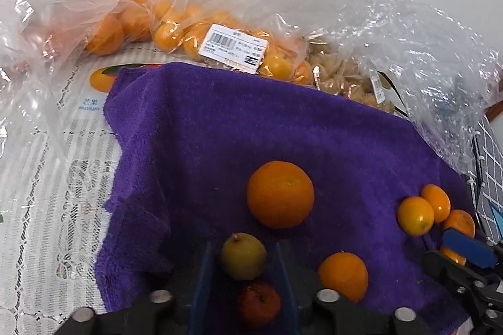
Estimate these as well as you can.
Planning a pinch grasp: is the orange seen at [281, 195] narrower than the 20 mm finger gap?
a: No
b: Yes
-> a: No
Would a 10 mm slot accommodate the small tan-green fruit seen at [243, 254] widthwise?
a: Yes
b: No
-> b: No
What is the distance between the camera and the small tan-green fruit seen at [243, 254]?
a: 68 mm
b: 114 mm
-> b: 114 mm
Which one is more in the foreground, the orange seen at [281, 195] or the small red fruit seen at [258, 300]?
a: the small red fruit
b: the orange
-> a: the small red fruit
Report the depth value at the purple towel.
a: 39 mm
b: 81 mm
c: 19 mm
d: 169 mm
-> d: 169 mm
